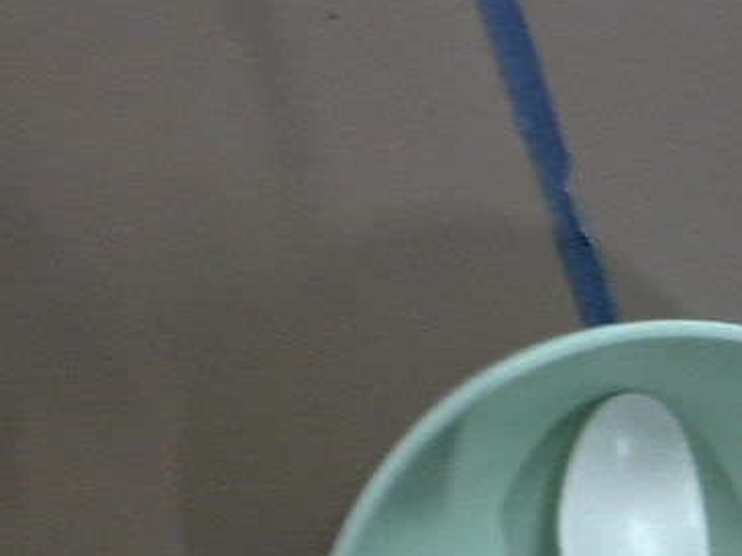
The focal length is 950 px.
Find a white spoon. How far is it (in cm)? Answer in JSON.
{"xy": [630, 518], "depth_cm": 20.4}
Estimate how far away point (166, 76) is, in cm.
21.5
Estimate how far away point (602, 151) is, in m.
0.219
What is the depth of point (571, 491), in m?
0.203
